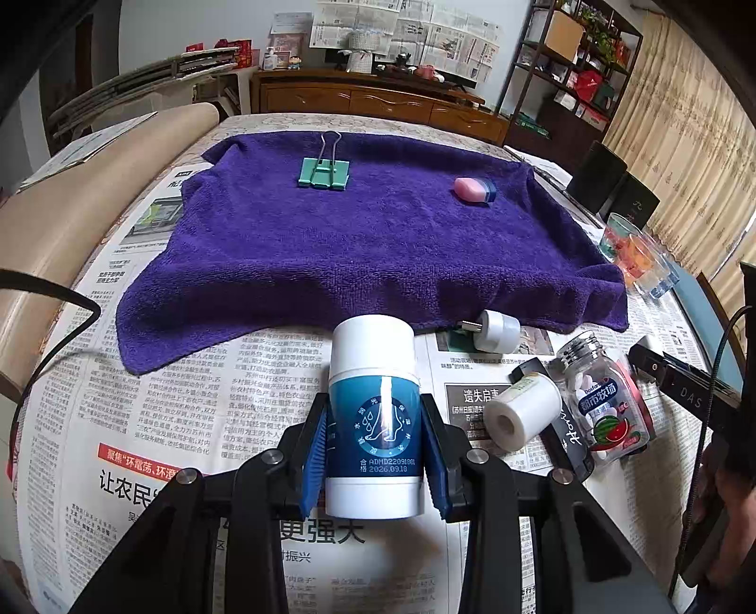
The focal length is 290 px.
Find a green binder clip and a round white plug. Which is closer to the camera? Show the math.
Green binder clip: pixel (324, 172), depth ≈ 21.7 cm
Round white plug: pixel (494, 329), depth ≈ 14.1 cm
Comparison: 14.1 < 21.7
Answer: round white plug
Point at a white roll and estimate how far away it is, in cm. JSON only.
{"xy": [522, 411], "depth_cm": 10.9}
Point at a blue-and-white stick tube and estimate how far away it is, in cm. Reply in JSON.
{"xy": [373, 358], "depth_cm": 9.8}
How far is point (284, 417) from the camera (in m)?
0.119
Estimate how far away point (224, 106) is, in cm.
124.6
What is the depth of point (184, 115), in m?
0.264
